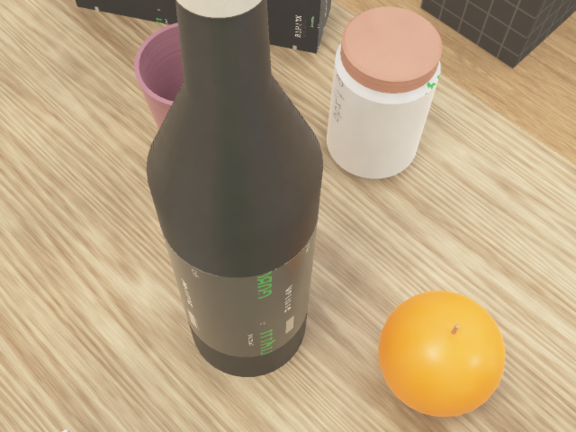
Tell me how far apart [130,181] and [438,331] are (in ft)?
0.83

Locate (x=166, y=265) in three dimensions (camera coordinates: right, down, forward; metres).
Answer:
(-0.083, 0.034, 0.480)

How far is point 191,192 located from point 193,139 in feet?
0.08

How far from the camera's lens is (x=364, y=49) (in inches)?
17.03

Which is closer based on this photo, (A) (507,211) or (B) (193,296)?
(B) (193,296)

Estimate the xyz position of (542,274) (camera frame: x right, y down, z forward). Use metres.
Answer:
(0.176, 0.041, 0.482)

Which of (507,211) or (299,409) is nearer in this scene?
(299,409)

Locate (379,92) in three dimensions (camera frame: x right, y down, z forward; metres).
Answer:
(0.057, -0.077, 0.436)

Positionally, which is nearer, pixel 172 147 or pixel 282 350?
pixel 172 147

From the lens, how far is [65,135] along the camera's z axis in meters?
0.53

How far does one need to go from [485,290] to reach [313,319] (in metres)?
0.12

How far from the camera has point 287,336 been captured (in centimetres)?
40.4

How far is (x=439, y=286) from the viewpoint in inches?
18.74

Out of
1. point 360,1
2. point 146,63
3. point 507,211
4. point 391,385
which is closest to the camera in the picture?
point 391,385

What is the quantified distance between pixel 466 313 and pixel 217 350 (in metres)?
0.14

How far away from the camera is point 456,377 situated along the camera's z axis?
0.38 meters

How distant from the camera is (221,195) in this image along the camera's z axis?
0.27 m

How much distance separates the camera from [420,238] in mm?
494

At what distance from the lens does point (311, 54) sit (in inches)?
22.80

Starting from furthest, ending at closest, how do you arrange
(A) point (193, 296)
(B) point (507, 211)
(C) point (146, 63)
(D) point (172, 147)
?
(B) point (507, 211) → (C) point (146, 63) → (A) point (193, 296) → (D) point (172, 147)

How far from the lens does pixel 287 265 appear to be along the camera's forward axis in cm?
31.9

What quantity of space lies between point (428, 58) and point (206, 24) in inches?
9.77
